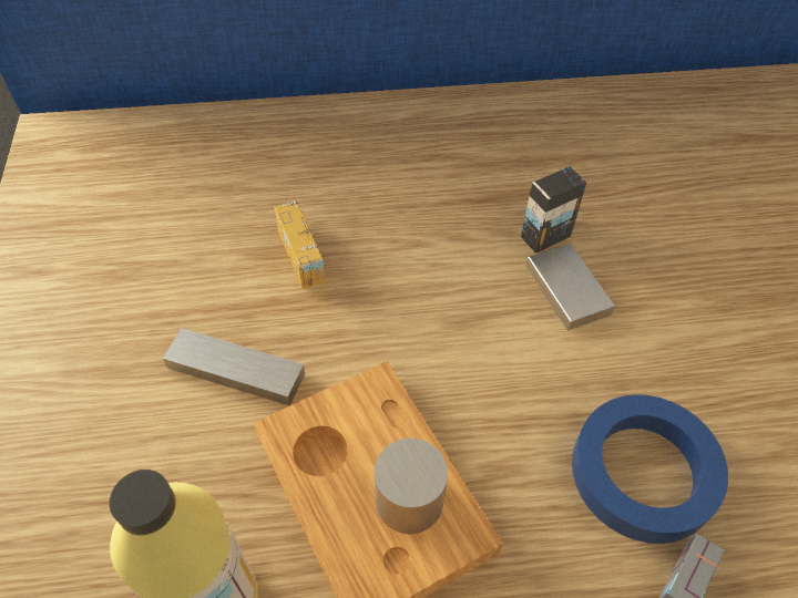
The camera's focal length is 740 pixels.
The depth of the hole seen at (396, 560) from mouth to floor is 5 millimeters.
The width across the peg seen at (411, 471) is 50 millimeters.
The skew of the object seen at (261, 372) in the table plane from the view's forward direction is 72 deg.
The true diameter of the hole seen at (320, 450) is 42 millimeters.
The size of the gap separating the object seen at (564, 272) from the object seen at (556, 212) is 11 millimeters.
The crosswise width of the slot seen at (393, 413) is 14 millimeters.
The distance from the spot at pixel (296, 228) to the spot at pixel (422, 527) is 301 millimeters.
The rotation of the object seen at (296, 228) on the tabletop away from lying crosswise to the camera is 68 deg.
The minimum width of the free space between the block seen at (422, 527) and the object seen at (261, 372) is 12 millimeters.
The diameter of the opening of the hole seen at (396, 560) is 19 millimeters.
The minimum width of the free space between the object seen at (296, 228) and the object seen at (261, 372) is 83 millimeters.
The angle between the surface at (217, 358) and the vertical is 90 deg.
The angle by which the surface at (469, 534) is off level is 0 deg.
